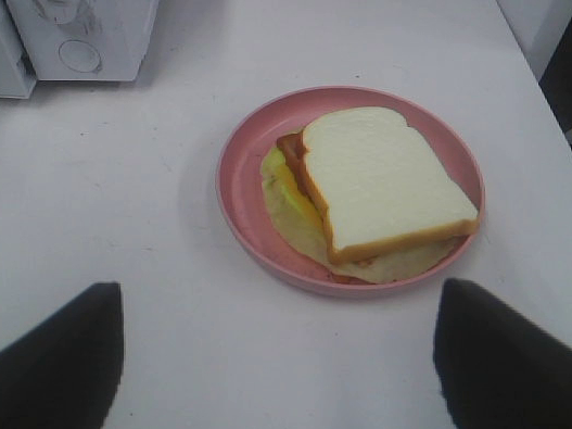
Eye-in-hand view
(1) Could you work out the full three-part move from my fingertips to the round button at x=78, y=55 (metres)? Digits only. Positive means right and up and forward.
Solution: -0.174, 0.000, 0.405
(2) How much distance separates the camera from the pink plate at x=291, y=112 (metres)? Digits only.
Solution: 0.489
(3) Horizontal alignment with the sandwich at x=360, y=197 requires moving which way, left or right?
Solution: right
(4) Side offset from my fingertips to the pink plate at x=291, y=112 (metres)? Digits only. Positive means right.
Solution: 0.019
